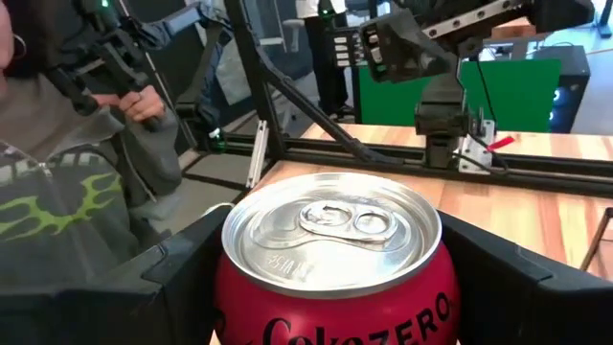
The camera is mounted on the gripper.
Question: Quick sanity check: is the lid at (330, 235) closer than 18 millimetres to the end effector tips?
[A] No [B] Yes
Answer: A

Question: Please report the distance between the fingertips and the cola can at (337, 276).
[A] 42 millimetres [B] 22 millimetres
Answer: A

